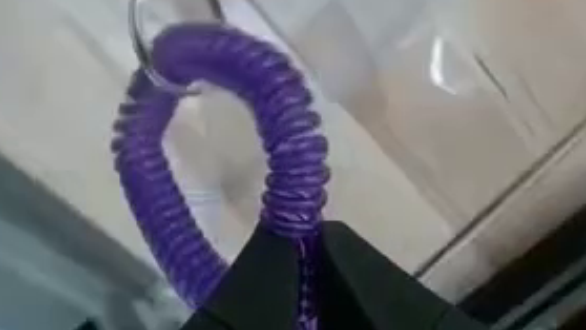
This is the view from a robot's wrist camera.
[request] Locate a purple keychain with one point. Return JSON.
[reply] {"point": [211, 156]}
